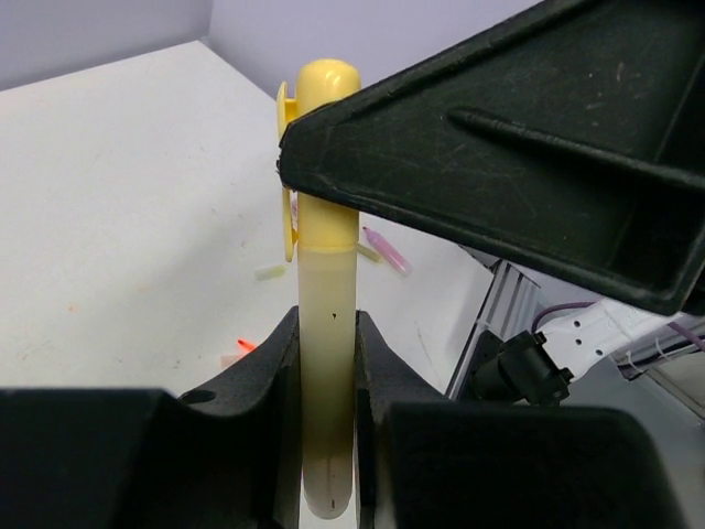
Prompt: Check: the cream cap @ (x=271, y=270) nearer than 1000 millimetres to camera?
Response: Yes.

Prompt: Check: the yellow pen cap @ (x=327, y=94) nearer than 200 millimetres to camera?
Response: Yes.

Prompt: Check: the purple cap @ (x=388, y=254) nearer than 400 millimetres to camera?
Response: No.

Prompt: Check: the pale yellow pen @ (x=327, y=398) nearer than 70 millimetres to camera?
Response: No.

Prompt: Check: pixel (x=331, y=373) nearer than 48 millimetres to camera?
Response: No.

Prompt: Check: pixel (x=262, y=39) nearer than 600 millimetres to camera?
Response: No.

